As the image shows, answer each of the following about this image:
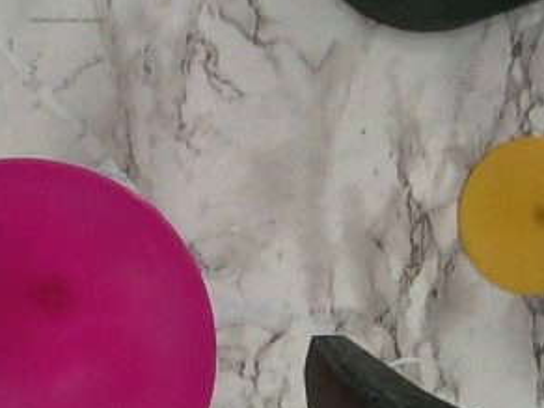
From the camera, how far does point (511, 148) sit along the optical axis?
362 millimetres

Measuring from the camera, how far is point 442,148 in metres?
0.356

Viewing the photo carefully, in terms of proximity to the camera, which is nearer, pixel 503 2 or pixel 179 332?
pixel 179 332

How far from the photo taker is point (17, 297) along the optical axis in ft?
0.530

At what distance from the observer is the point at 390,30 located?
1.148 ft

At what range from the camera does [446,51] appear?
357 millimetres

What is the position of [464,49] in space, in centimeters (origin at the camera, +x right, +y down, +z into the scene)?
(8.8, -7.1, 35.9)

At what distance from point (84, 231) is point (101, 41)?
0.178 metres

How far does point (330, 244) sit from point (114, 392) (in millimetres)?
191

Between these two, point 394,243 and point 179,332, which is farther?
point 394,243

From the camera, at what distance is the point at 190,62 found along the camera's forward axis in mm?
327

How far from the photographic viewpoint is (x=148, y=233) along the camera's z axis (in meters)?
0.159

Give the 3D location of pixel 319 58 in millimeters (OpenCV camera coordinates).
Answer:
(20, -65, 341)

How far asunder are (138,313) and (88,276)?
0.56 inches

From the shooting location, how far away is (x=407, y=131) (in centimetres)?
35.1

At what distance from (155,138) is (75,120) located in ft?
0.117
